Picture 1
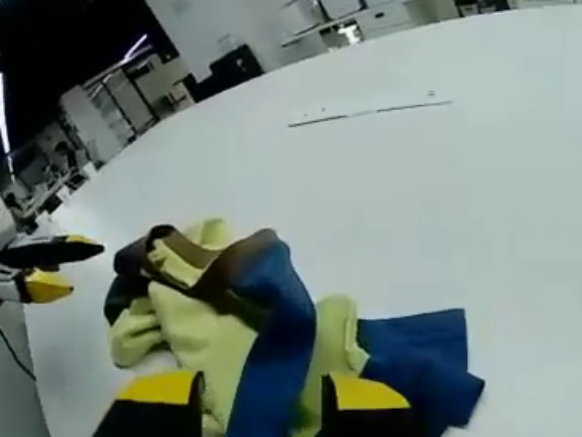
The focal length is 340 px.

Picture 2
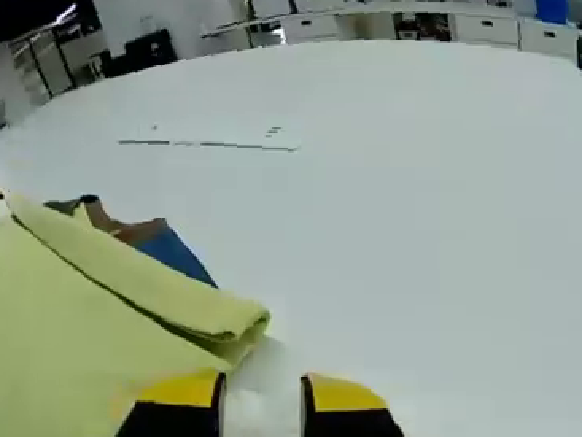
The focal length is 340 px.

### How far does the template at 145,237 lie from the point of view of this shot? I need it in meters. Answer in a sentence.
It's roughly 0.222 m from the lens.

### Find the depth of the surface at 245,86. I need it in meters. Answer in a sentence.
The camera is 0.556 m from the surface at 245,86.

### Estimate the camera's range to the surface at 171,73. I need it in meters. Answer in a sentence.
Its depth is about 0.874 m.

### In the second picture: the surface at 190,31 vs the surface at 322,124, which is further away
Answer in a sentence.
The surface at 190,31 is more distant.

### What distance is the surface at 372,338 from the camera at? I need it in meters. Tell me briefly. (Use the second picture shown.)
Estimated at 0.150 m.

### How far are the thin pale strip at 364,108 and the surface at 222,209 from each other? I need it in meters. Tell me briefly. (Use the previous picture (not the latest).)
Estimated: 0.259 m.

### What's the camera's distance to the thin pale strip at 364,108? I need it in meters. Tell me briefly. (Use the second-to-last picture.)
Depth: 0.483 m.

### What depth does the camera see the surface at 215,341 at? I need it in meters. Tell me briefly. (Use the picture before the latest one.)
Somewhere near 0.190 m.

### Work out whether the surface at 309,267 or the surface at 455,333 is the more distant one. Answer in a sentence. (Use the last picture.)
The more distant is the surface at 309,267.

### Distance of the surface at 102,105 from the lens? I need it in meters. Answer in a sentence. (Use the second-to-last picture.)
It's about 5.029 m away.

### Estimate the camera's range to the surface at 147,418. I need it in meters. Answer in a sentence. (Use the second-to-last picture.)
It's about 0.073 m away.

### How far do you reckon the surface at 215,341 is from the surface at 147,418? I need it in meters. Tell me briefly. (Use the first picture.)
Somewhere around 0.119 m.

